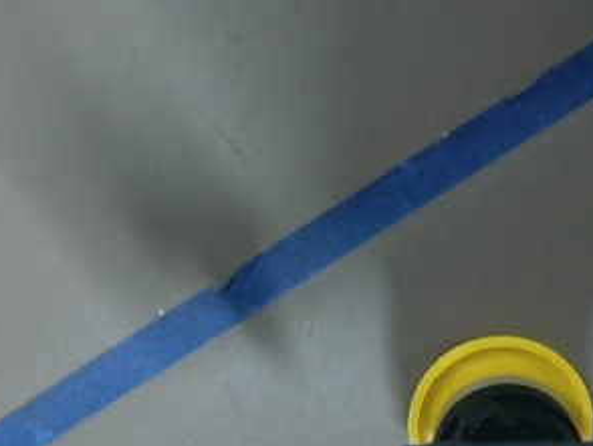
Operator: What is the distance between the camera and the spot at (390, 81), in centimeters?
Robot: Approx. 19.0cm
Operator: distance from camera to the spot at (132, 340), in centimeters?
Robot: Approx. 20.8cm
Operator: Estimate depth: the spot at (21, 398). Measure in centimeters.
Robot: Approx. 21.4cm
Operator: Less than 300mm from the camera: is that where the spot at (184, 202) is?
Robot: Yes
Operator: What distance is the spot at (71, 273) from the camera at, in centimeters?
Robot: Approx. 20.6cm
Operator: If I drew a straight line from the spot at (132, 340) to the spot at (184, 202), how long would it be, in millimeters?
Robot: Approx. 32mm
